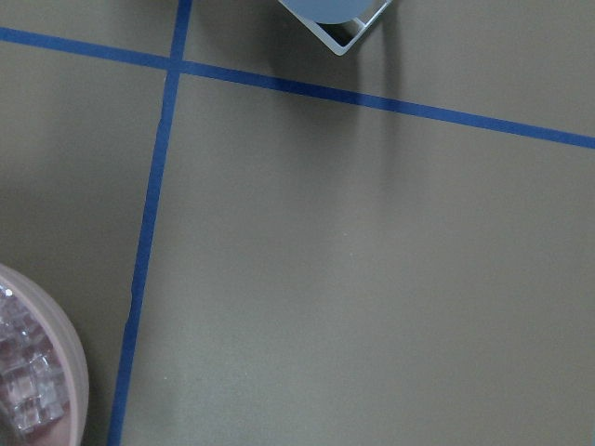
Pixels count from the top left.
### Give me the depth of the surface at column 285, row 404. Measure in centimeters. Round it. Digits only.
35

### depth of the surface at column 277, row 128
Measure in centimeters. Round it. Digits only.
35

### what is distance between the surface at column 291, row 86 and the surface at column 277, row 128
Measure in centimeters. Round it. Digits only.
4

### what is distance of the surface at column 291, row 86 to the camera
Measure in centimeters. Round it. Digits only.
35

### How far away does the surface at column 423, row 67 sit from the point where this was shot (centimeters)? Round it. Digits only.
36

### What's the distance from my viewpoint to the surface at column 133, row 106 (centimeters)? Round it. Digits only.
34

